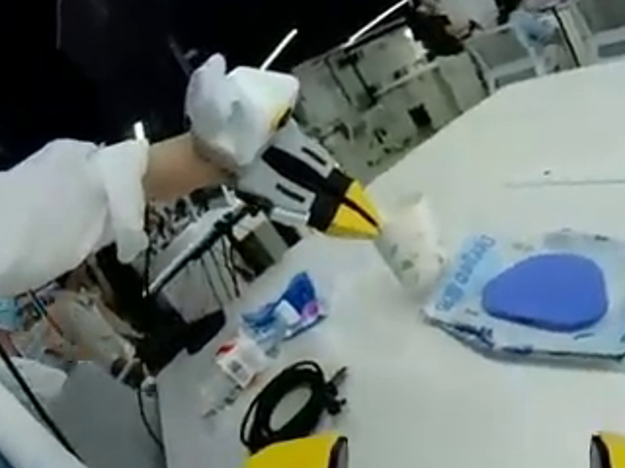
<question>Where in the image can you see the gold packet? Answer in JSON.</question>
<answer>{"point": null}</answer>
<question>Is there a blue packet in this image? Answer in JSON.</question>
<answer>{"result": true}</answer>
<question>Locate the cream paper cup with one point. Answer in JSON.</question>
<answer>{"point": [411, 242]}</answer>
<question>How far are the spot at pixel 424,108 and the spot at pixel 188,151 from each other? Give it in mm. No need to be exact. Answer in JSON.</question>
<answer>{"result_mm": 4811}</answer>
